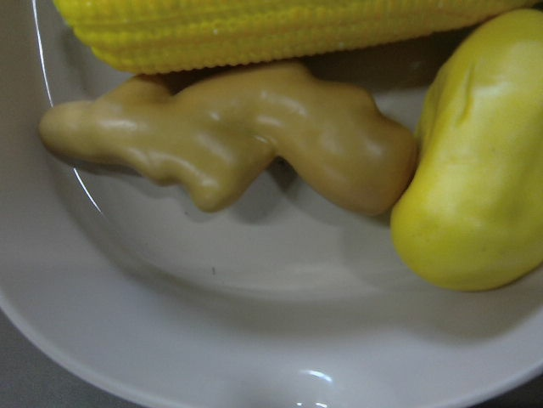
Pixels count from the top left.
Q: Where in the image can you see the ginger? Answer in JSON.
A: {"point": [228, 145]}
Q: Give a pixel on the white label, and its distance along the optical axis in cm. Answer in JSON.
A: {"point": null, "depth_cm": null}
